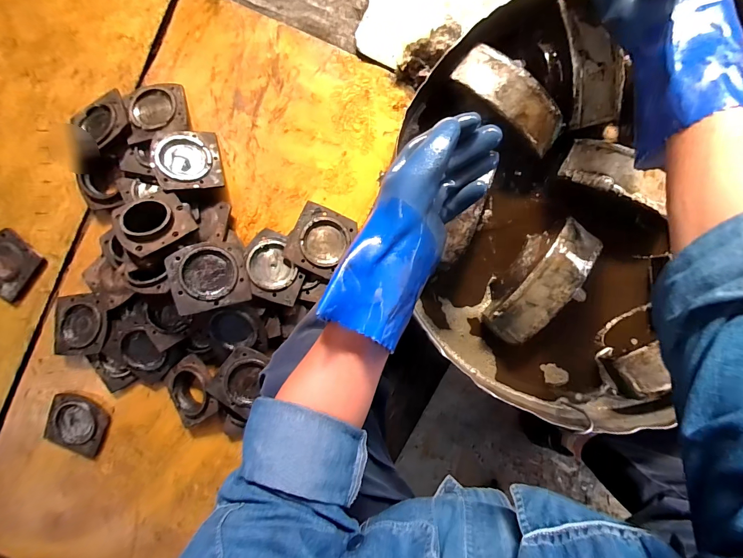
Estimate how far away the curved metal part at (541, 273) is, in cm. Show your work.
Edge pixels: (580, 224), (501, 340)
Real size ≈ 19.2 cm
Apparent size = sqrt((580 - 501)^2 + (340 - 224)^2) = 140 px
Focal length ≈ 350 px
Depth = focal length * real size / apparent size = 350 * 19.2 / 140 = 48.0 cm
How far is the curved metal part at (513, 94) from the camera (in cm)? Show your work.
Edge pixels: (464, 57), (558, 135)
Real size ≈ 16.1 cm
Apparent size = sqrt((558 - 464)^2 + (135 - 57)^2) = 122 px
Depth = focal length * real size / apparent size = 350 * 16.1 / 122 = 46.2 cm
